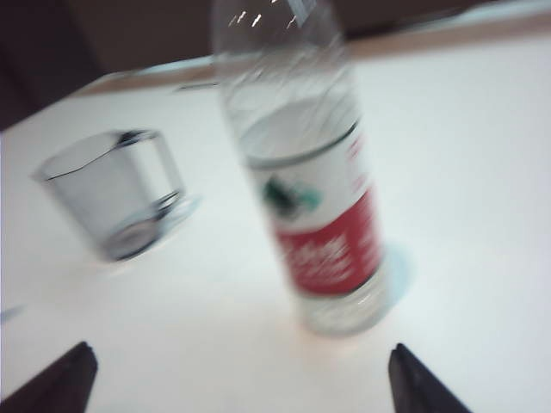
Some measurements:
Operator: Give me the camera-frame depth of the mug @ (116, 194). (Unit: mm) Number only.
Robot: 346
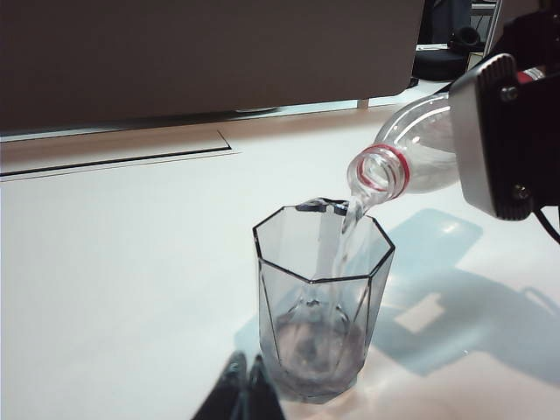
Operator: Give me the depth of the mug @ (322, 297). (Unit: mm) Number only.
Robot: 204
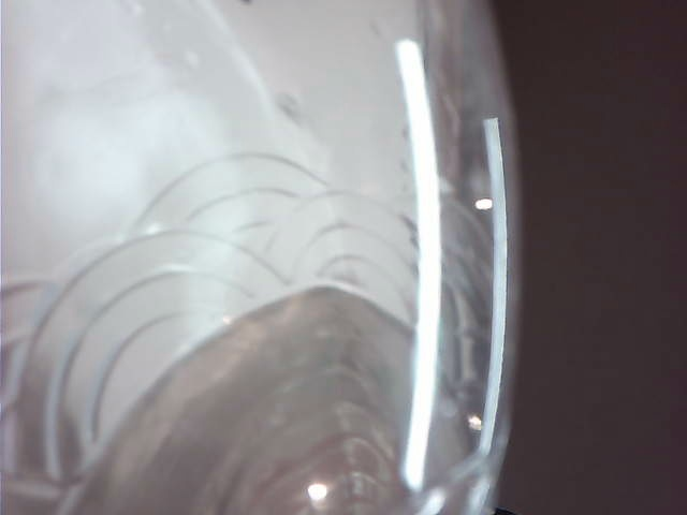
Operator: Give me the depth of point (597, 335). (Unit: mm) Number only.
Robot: 485
